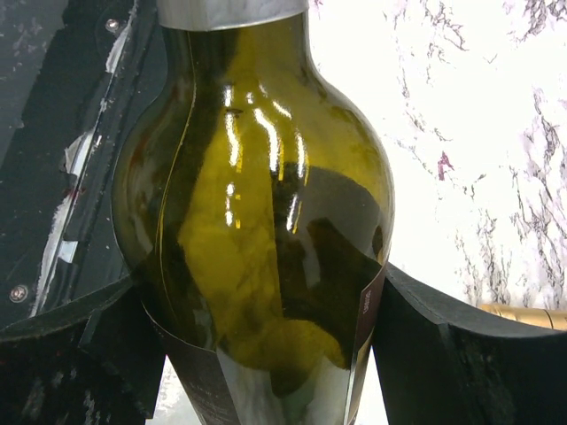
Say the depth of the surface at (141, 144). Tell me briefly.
Its depth is about 7.7 centimeters.
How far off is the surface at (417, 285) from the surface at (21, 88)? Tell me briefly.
I get 35.0 centimeters.
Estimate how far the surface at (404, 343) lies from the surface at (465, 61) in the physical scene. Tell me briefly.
Roughly 32.9 centimeters.
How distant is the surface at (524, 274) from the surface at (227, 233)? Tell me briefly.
Close to 29.2 centimeters.
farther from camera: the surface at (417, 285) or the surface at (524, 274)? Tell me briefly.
Farther: the surface at (524, 274)
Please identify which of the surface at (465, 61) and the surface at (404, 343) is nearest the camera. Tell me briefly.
The surface at (404, 343) sits closer.
